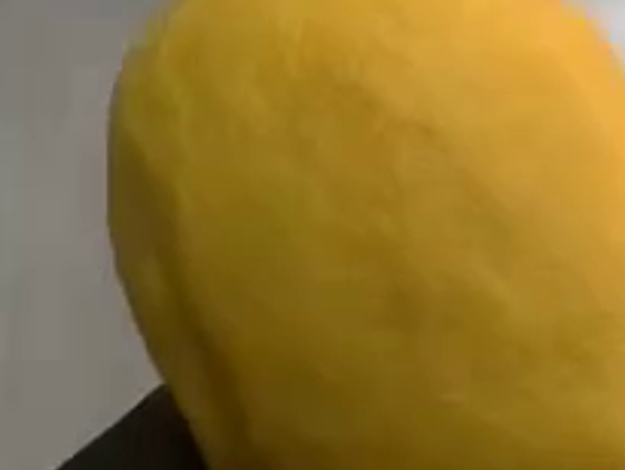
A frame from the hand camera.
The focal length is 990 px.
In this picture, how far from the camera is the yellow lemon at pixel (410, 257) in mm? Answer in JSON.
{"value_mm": 75}
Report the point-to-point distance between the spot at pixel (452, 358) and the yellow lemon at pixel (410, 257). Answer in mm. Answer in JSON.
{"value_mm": 8}
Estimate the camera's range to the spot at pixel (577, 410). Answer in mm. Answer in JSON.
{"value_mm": 74}
